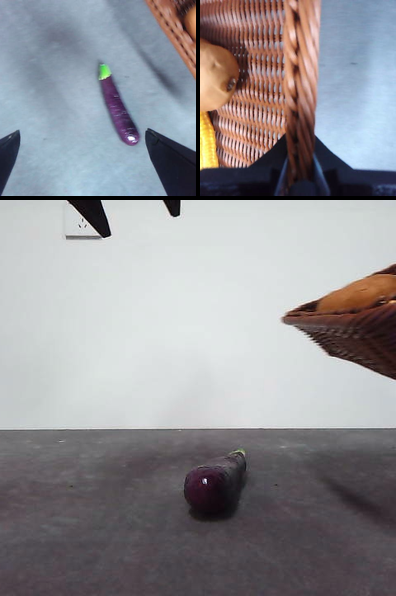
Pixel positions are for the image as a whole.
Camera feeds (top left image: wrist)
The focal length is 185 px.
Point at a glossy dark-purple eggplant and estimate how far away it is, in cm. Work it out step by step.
Location: (118, 108)
Endpoints: (98, 68), (133, 145)
Size in the image = sqrt((133 - 98)**2 + (145 - 68)**2) = 85 px
Real size ~ 17.8 cm
Distance from the camera = focal length * real size / size in the image = 185 * 17.8 / 85 = 38.7 cm
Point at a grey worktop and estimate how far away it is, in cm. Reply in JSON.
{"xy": [31, 82], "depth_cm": 40.9}
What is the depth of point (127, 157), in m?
0.381
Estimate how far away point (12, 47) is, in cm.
42.3
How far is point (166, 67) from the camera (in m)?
0.408
